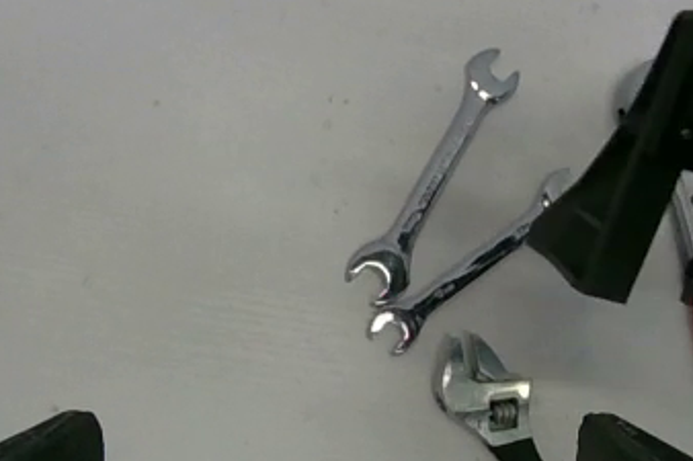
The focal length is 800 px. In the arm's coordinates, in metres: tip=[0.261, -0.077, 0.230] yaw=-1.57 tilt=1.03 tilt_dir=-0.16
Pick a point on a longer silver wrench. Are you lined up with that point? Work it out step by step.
Longer silver wrench: pixel (386, 257)
Going straight down, the gripper lands at: (226, 433)
Offset right in the picture: about 0.077 m
Offset up in the picture: about 0.089 m
Picture right, in the arm's axes = (cos(yaw), sin(yaw)) = (cos(-1.57), sin(-1.57)) = (0.001, -1.000)
Picture up, in the arm's axes = (-sin(yaw), cos(yaw)) = (1.000, 0.001)
Move = offset right * picture right + offset up * picture up = 0.077 * (0.001, -1.000) + 0.089 * (1.000, 0.001) = (0.089, -0.077) m
Goal = tip + move = (0.261, -0.077) + (0.089, -0.077) = (0.350, -0.154) m
Length of the move = sqrt(0.089^2 + (-0.077)^2) = 0.118 m
Lined up (within 0.02 m)? 0.118 >= 0.02, so no
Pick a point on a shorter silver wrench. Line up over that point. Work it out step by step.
Shorter silver wrench: pixel (409, 314)
Going straight down, the gripper lands at: (226, 433)
Offset right in the picture: about 0.090 m
Offset up in the picture: about 0.060 m
Picture right, in the arm's axes = (cos(yaw), sin(yaw)) = (cos(-1.57), sin(-1.57)) = (0.001, -1.000)
Picture up, in the arm's axes = (-sin(yaw), cos(yaw)) = (1.000, 0.001)
Move = offset right * picture right + offset up * picture up = 0.090 * (0.001, -1.000) + 0.060 * (1.000, 0.001) = (0.060, -0.090) m
Goal = tip + move = (0.261, -0.077) + (0.060, -0.090) = (0.321, -0.167) m
Length of the move = sqrt(0.060^2 + (-0.090)^2) = 0.108 m
Lined up before moving (within 0.02 m)? 0.108 >= 0.02, so no
